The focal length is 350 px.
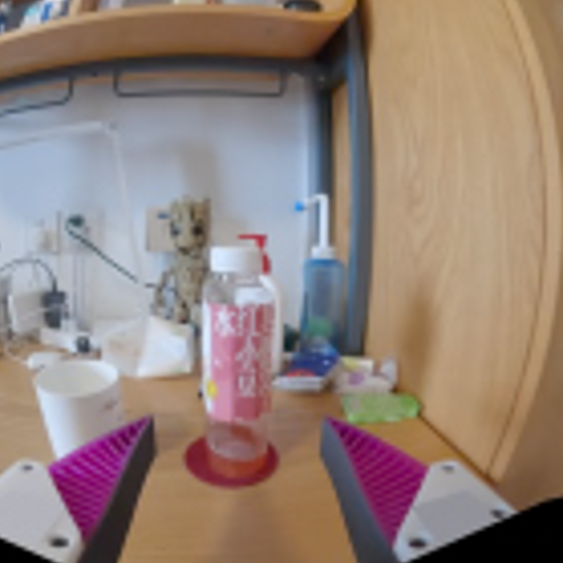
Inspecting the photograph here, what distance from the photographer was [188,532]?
202 millimetres

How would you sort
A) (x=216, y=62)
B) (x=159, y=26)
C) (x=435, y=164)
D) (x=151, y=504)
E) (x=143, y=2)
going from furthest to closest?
1. (x=143, y=2)
2. (x=216, y=62)
3. (x=159, y=26)
4. (x=435, y=164)
5. (x=151, y=504)

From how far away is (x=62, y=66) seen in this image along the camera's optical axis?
44.1 centimetres

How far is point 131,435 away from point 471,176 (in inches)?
13.59

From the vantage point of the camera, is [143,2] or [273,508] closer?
[273,508]

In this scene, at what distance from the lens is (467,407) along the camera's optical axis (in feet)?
1.00

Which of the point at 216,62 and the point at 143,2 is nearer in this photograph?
the point at 216,62

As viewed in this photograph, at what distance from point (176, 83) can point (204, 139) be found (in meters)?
0.13

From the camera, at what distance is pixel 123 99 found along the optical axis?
1.910ft

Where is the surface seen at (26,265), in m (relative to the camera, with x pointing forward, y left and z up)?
(0.582, 0.511, 0.034)

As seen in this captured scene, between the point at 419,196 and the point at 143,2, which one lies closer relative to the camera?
the point at 419,196

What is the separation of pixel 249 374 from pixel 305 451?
13.1 cm

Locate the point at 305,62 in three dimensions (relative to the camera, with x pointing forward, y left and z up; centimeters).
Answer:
(53.7, -5.5, 38.2)

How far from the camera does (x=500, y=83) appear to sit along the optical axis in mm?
231

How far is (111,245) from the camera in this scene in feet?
2.04

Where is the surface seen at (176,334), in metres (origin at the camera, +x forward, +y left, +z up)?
(0.465, 0.142, -0.072)

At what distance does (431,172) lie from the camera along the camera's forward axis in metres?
0.37

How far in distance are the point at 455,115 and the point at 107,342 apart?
1.671 feet

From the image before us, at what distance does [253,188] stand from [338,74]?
0.27 meters

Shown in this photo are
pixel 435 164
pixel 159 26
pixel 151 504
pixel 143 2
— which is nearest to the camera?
pixel 151 504

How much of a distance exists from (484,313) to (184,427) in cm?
32.6

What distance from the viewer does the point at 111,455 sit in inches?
4.13

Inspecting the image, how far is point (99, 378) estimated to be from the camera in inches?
11.27
